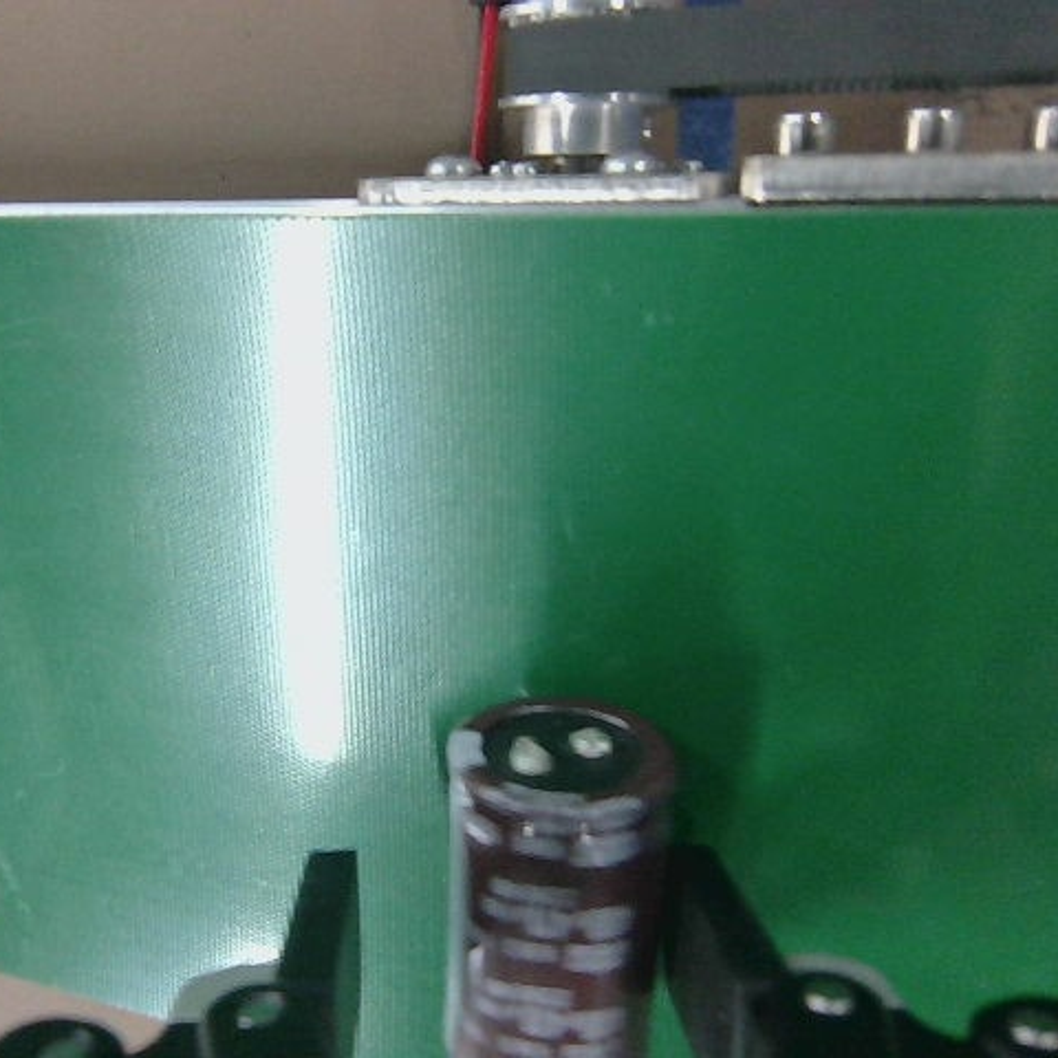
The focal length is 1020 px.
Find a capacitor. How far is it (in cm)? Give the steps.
Location: (563, 783)
Edge pixels: (452, 879), (660, 879)
Span in pixels = 660 - 452 = 208 px
True span ~ 2.8 cm
Depth = focal length * true span / span in pixels = 1020 * 2.8 / 208 = 13.7 cm
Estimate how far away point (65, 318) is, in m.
0.16
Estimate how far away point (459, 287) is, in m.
0.14
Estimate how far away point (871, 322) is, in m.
0.13
